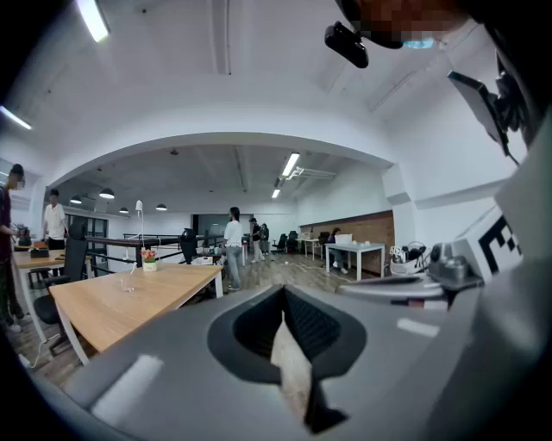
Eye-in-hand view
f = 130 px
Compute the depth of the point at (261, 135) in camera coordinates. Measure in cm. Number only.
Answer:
125.5
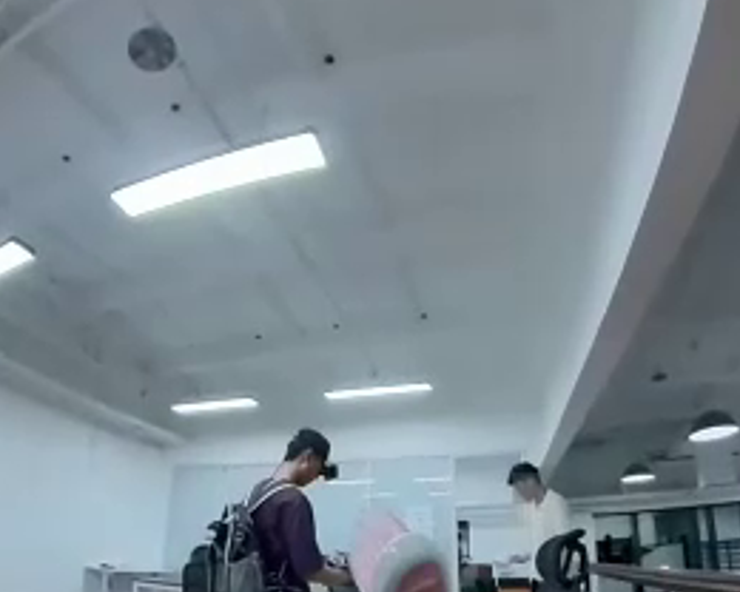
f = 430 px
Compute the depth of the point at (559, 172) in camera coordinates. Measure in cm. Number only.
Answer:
292.3
